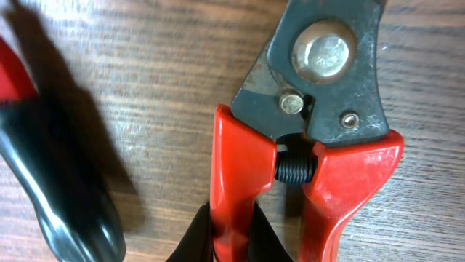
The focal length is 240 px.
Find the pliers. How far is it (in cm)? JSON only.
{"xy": [302, 133], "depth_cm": 6.4}
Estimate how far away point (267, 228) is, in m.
0.07
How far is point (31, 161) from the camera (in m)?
0.07
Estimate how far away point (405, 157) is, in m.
0.08
